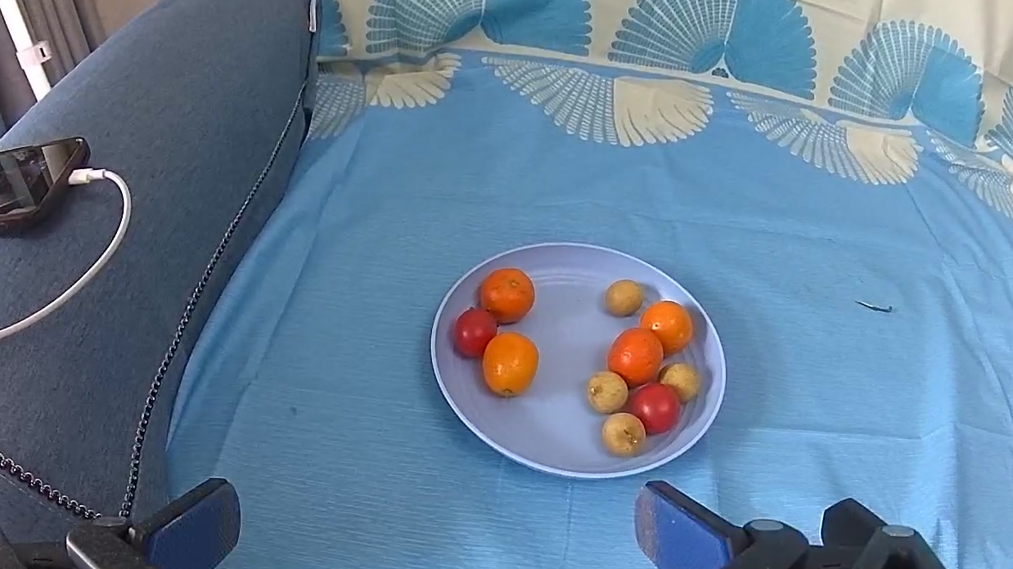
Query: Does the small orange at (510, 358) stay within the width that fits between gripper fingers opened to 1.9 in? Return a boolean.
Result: True
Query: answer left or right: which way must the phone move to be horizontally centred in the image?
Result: Right.
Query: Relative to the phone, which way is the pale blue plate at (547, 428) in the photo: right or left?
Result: Right.
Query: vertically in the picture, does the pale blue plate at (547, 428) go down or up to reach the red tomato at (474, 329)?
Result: Up.
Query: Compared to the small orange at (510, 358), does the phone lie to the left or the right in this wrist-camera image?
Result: Left.
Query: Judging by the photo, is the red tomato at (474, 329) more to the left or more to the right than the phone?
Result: Right.
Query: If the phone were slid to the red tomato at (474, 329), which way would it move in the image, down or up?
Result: Down.
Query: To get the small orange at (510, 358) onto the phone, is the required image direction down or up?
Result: Up.
